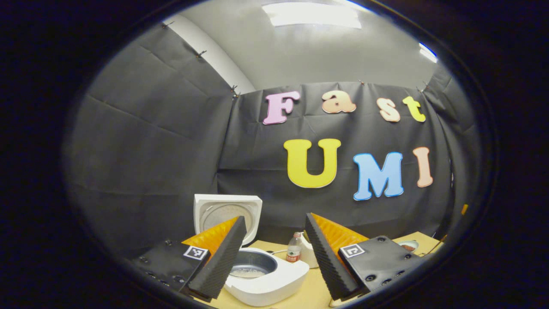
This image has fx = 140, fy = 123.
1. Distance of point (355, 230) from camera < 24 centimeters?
no
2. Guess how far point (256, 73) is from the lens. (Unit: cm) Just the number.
236.0
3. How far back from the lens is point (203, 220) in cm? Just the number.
35.5
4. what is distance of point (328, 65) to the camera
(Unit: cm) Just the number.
181.0
